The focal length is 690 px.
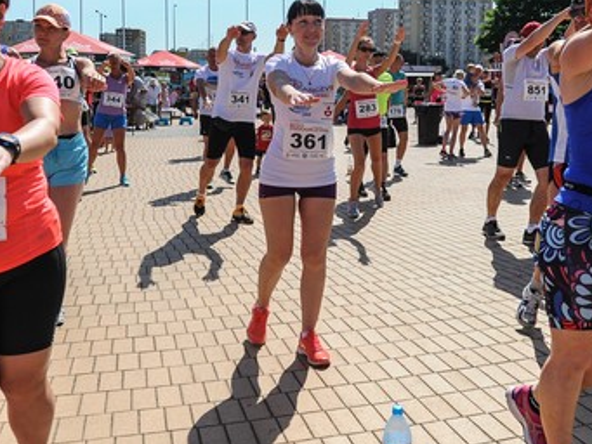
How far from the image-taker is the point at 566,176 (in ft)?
9.14

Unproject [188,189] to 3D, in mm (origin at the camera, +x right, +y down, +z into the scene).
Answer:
(-1740, -537, 11303)

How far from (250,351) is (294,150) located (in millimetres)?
1384

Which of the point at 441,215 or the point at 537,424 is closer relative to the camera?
the point at 537,424

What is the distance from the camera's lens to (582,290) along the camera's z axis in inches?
104

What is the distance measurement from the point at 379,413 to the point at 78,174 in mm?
2493

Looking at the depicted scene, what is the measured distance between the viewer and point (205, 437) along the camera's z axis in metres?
3.49

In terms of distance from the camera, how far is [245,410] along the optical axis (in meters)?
3.78

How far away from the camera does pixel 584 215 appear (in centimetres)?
266

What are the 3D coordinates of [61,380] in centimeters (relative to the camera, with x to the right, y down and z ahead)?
(-137, 92, 417)

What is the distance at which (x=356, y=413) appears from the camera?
12.2 ft

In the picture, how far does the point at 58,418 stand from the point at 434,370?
2.16 m

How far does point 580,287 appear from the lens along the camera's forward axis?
2630 mm

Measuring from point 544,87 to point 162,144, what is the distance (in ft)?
44.7

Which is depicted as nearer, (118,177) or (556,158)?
(556,158)

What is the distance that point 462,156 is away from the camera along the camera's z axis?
15589 mm

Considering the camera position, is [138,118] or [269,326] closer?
[269,326]

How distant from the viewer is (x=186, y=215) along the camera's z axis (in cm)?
916

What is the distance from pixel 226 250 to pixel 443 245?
2334 mm

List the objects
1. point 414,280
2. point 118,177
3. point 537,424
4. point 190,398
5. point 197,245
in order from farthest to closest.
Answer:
point 118,177 > point 197,245 > point 414,280 > point 190,398 > point 537,424

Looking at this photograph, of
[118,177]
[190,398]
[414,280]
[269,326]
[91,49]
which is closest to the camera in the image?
[190,398]

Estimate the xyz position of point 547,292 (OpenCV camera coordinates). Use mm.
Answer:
(1001, 276, 2735)

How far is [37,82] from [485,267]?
16.4 ft
